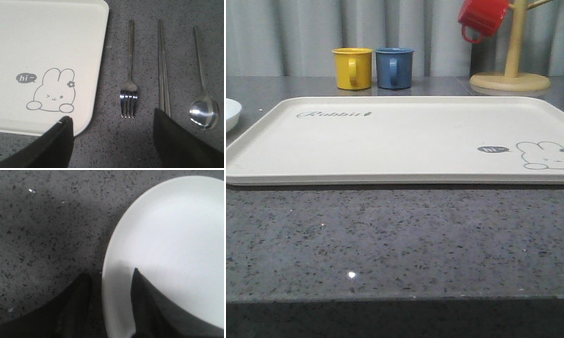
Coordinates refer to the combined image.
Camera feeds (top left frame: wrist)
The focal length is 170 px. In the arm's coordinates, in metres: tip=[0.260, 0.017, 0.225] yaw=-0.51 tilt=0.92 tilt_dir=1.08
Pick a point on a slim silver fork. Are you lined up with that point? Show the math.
Slim silver fork: pixel (129, 95)
Spot straight below the gripper: (118, 154)
Error right in the image ≈ 0.019 m
Error up in the image ≈ 0.076 m
Image right, in the arm's axes = (cos(yaw), sin(yaw)) = (cos(-0.51), sin(-0.51)) = (0.873, -0.488)
Image up, in the arm's axes = (-sin(yaw), cos(yaw)) = (0.488, 0.873)
Move = error right × image right + error up × image up = 0.019 × (0.873, -0.488) + 0.076 × (0.488, 0.873) = (0.054, 0.057) m
Goal = tip + move = (0.260, 0.017) + (0.054, 0.057) = (0.314, 0.074) m
Distance to move = √(0.054² + 0.057²) = 0.079 m
Lined up (within 0.02 m)? 0.079 ≥ 0.02, so no
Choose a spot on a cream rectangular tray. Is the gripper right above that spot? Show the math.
Cream rectangular tray: pixel (52, 42)
Spot straight below the gripper: (118, 154)
Error right in the image ≈ -0.107 m
Error up in the image ≈ 0.181 m
Image right, in the arm's axes = (cos(yaw), sin(yaw)) = (cos(-0.51), sin(-0.51)) = (0.873, -0.488)
Image up, in the arm's axes = (-sin(yaw), cos(yaw)) = (0.488, 0.873)
Move = error right × image right + error up × image up = -0.107 × (0.873, -0.488) + 0.181 × (0.488, 0.873) = (-0.005, 0.210) m
Goal = tip + move = (0.260, 0.017) + (-0.005, 0.210) = (0.255, 0.227) m
Distance to move = √((-0.005)² + 0.210²) = 0.210 m
Lined up (within 0.02 m)? 0.210 ≥ 0.02, so no
